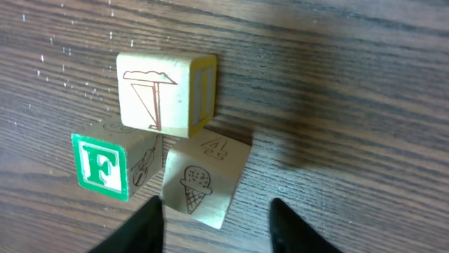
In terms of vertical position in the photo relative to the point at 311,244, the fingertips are further up.
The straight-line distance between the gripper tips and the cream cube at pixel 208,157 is 2 centimeters.
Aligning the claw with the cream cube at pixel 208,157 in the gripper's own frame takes 1 centimeter left and 2 centimeters up.
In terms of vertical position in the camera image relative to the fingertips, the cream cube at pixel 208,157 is further up.
